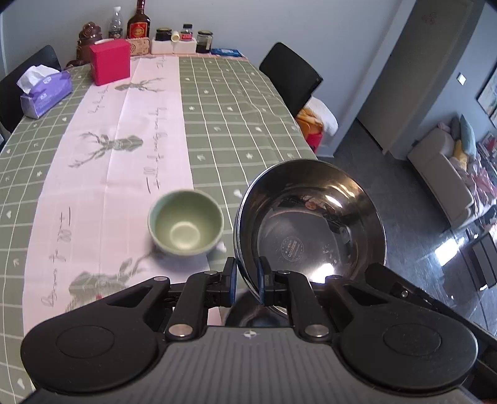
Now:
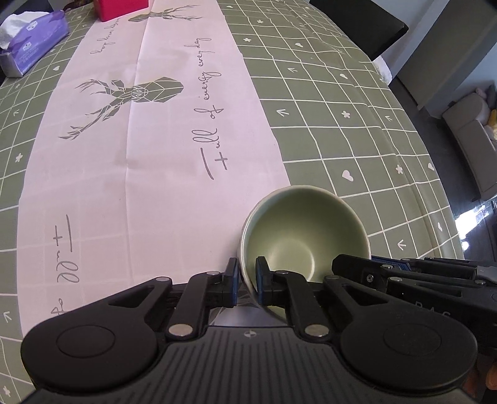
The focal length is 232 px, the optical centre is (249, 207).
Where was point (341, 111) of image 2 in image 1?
[247, 154]
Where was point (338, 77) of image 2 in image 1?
[253, 131]
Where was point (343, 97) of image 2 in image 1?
[252, 145]
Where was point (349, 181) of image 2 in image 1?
[238, 197]
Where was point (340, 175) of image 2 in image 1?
[232, 193]
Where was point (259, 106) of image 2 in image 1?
[186, 154]
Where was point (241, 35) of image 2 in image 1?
[188, 104]
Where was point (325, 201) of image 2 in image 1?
[199, 197]
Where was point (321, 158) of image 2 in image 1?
[220, 183]
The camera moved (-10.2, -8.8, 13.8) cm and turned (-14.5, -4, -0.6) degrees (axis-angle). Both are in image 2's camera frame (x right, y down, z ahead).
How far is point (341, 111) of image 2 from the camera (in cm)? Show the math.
Match in image 1: (247, 154)
Lens distortion: too large to triangulate
Depth by eye ≈ 28.7 cm
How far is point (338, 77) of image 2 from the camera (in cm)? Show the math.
Match in image 1: (253, 131)
Lens distortion: too large to triangulate
Depth by eye ≈ 32.2 cm
